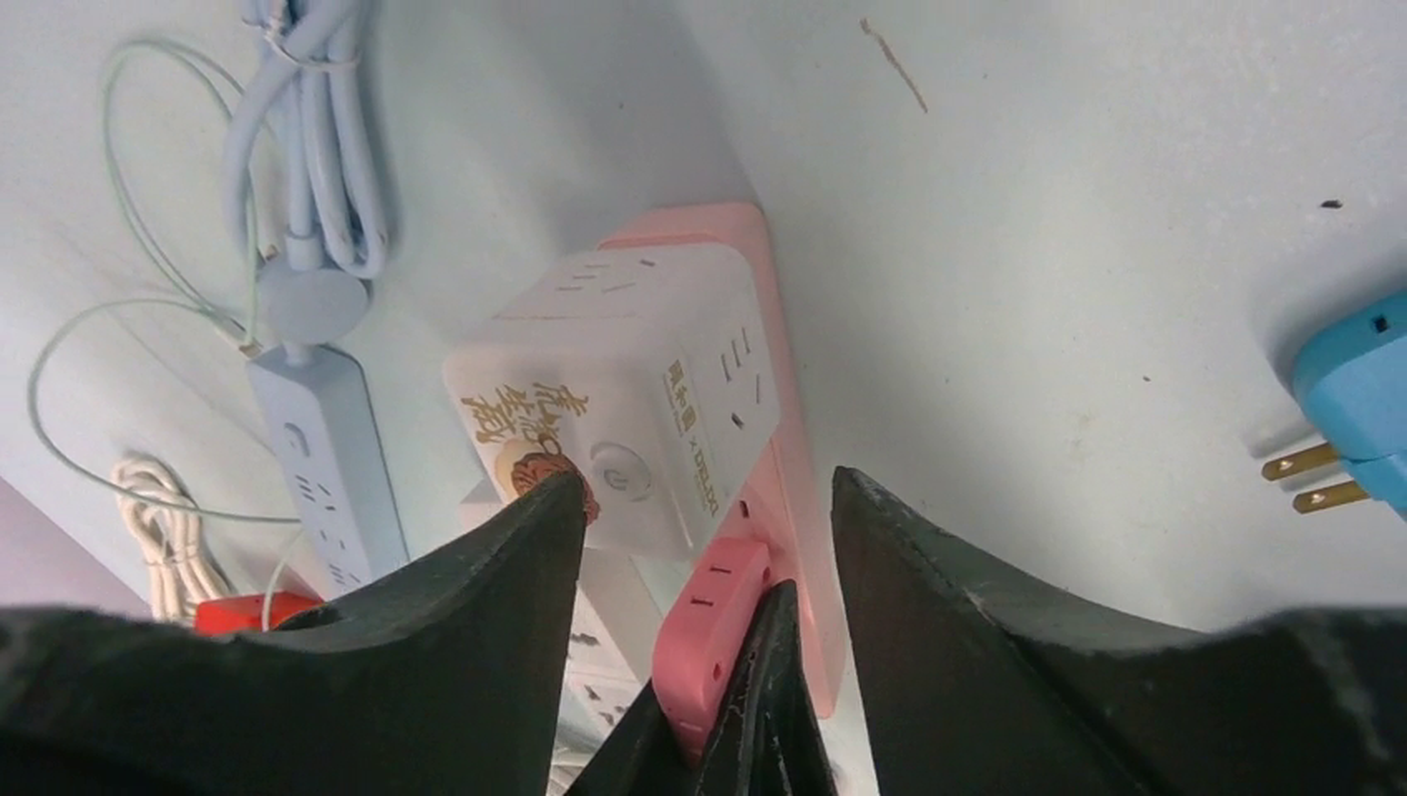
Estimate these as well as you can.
> With a horizontal ruler's zero at the left edge of the photo, which has the smaller reading, the blue plastic cube socket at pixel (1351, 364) or the white plug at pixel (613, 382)?
The white plug.
> If the arm adds an item to the right end of the row formed by the white plug and the blue plastic cube socket, which one does it go next to, the white plug or the blue plastic cube socket?
The blue plastic cube socket.
